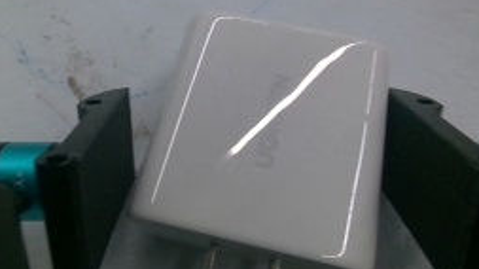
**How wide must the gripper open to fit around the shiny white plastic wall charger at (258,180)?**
4.5 centimeters

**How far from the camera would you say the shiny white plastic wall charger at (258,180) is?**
8.0 centimeters

